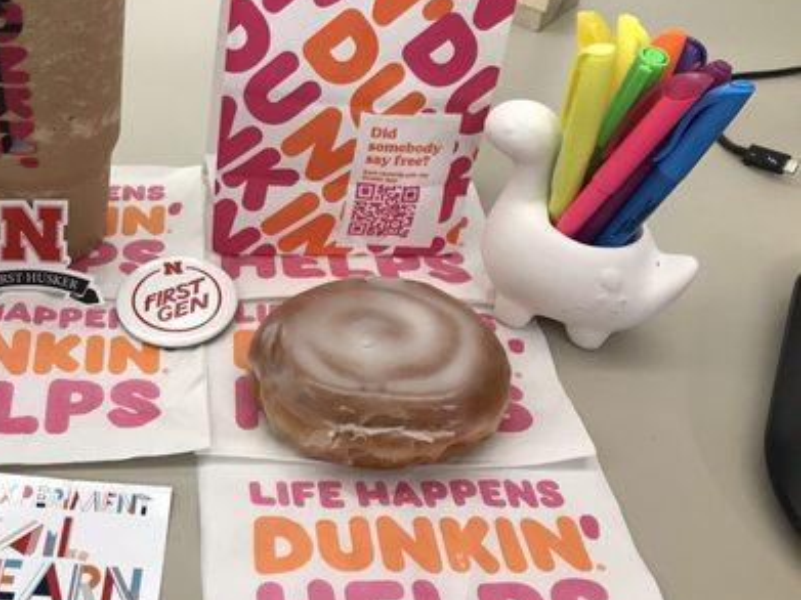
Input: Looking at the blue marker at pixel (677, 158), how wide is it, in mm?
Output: 14 mm.
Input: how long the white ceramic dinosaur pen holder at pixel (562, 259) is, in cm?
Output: 10.5 cm.
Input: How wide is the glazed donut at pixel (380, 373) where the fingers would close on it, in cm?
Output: 10.3 cm.
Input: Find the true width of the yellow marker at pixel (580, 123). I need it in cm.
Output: 1.5 cm.
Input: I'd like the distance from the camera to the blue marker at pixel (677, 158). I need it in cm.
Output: 56.8 cm.
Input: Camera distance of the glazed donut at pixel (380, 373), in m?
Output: 0.557 m.
